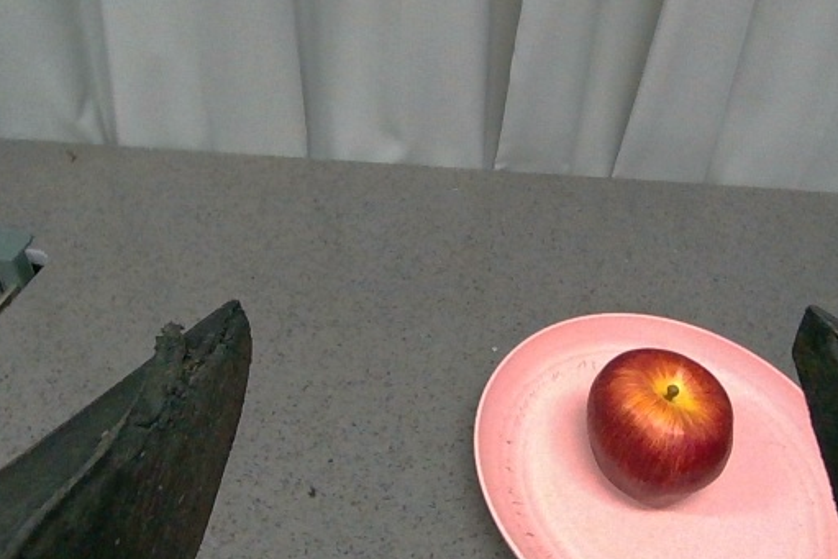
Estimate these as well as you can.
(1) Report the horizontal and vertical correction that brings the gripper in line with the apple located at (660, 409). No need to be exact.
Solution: right 10 cm / down 20 cm
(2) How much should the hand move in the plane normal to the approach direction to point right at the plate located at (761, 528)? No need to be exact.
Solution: right 16 cm / down 27 cm
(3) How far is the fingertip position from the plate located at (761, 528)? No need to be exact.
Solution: 35 cm
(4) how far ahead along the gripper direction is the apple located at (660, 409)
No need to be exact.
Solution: 17 cm
